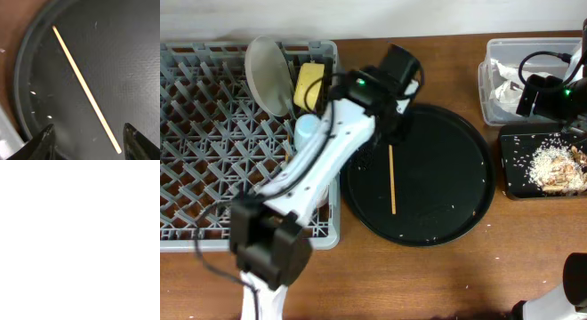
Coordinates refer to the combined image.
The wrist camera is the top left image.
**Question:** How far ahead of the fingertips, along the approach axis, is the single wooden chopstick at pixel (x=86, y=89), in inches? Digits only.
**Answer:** 5.5

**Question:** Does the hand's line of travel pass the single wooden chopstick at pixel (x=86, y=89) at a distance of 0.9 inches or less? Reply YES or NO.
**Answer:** NO.

